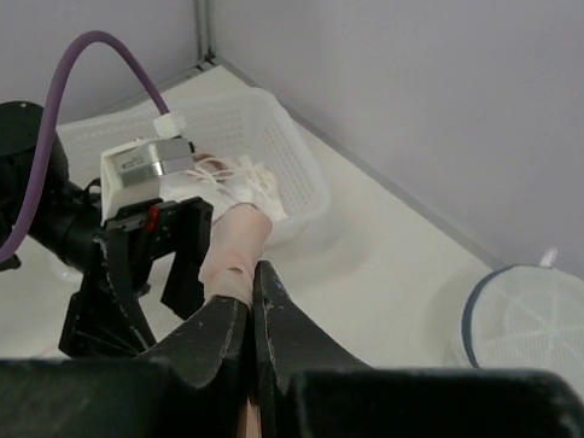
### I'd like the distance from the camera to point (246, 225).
14.5 cm.

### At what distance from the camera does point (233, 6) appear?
84.9 cm.

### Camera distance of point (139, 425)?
3.1 cm.

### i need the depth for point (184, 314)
40.4 cm.

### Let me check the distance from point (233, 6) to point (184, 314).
64.8 cm.

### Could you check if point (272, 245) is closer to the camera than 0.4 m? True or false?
False.

